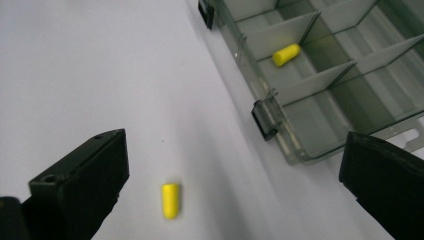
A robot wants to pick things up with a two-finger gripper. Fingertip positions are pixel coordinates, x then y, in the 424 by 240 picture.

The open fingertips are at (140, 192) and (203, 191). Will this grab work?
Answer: Yes

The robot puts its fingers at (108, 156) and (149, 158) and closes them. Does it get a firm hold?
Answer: No

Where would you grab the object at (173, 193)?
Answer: [[149, 200], [193, 200]]

